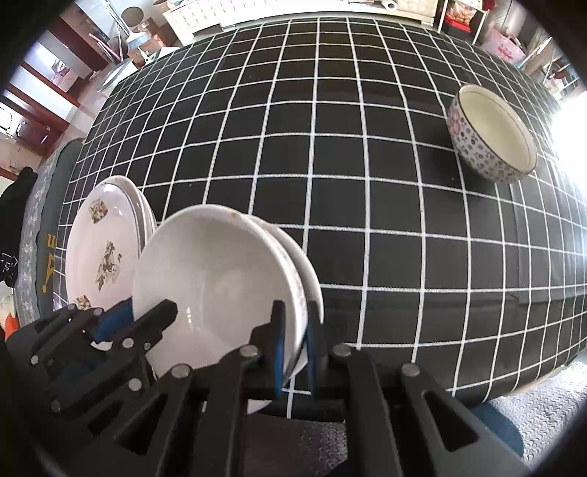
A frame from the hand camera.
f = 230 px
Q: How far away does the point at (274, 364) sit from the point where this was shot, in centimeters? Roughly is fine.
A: 7 centimeters
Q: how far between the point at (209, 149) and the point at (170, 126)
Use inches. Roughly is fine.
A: 4 inches
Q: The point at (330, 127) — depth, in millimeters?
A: 196 millimeters
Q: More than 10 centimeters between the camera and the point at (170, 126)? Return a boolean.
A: true
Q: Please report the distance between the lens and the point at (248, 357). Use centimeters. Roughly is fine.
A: 7 centimeters
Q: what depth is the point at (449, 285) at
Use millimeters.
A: 159 millimeters
